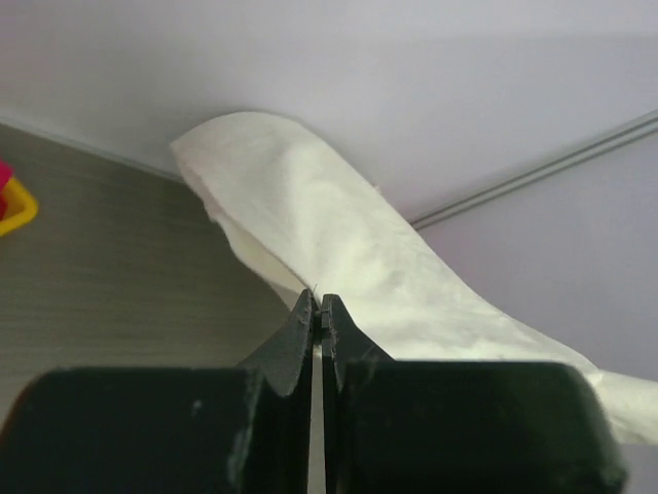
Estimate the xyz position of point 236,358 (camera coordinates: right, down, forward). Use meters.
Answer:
(-0.154, 0.181, 0.669)

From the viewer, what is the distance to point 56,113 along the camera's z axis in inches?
20.81

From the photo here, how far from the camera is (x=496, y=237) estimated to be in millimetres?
913

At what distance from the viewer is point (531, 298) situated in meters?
0.840

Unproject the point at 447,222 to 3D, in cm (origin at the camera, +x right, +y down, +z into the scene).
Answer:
(29.1, -6.5, 99.7)

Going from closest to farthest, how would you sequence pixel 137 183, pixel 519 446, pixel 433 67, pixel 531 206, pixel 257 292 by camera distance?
1. pixel 519 446
2. pixel 433 67
3. pixel 137 183
4. pixel 257 292
5. pixel 531 206

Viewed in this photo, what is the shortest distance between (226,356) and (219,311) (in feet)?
0.247

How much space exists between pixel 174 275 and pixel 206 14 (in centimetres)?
37.4

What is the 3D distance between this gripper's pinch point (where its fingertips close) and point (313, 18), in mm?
417

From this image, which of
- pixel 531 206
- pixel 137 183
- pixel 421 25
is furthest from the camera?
pixel 531 206

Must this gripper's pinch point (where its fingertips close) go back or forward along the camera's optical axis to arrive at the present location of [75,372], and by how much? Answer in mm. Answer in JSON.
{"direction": "back", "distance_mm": 116}

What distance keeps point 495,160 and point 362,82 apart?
38.8cm

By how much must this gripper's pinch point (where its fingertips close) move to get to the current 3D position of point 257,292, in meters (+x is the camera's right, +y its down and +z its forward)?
(-0.132, 0.063, 0.605)

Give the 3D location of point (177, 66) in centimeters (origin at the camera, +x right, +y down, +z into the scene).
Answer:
(-18.7, -22.4, 49.0)

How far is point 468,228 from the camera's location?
3.144 feet

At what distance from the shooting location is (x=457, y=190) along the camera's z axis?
91.7cm

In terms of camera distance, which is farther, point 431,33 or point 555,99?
point 555,99

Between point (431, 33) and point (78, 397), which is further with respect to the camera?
point (431, 33)

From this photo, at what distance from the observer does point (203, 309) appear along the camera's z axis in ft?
2.145

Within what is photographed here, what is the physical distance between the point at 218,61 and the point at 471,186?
2.057 feet

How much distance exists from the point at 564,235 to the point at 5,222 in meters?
0.919

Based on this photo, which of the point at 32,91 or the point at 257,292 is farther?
the point at 257,292

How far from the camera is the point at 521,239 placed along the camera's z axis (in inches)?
34.44

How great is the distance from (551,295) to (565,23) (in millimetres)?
509

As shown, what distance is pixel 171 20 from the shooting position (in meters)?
0.433

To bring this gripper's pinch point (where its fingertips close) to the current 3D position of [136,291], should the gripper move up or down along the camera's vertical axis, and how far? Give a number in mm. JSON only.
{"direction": "down", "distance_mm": 43}

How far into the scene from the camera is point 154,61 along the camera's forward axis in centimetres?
47.7
